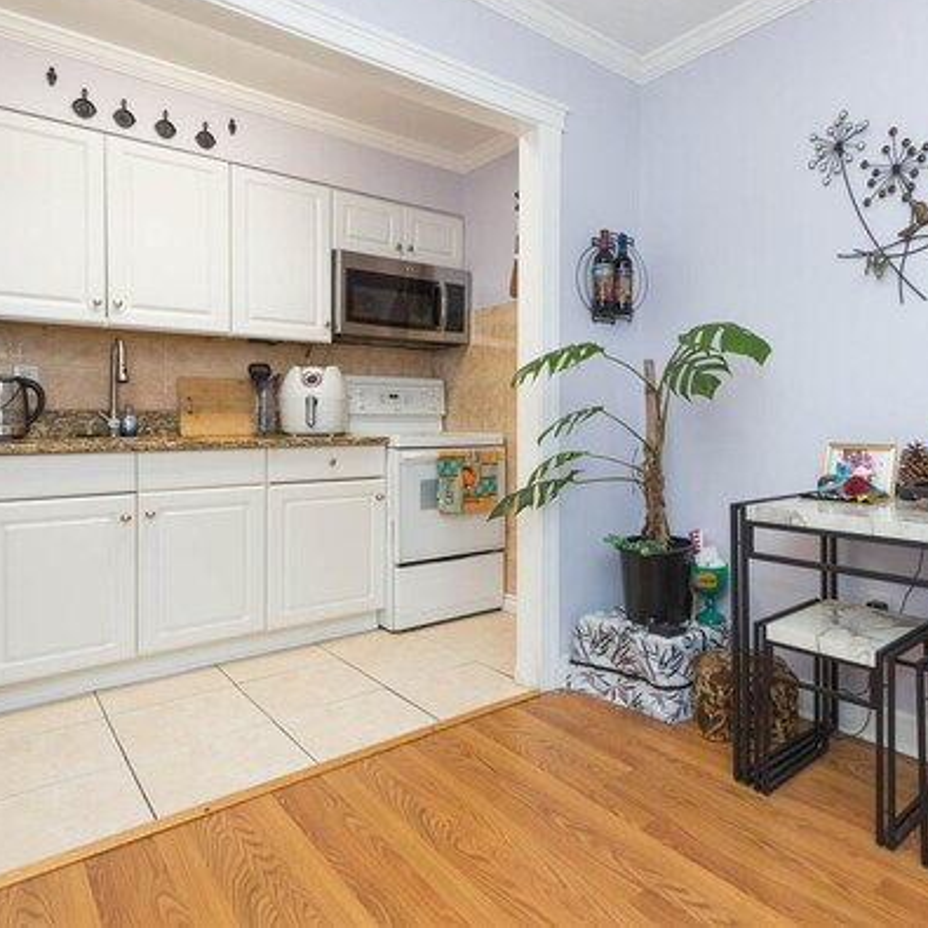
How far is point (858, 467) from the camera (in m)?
2.043
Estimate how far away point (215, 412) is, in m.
3.213
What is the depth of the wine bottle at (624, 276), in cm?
263.1
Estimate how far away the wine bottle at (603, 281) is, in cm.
260.0
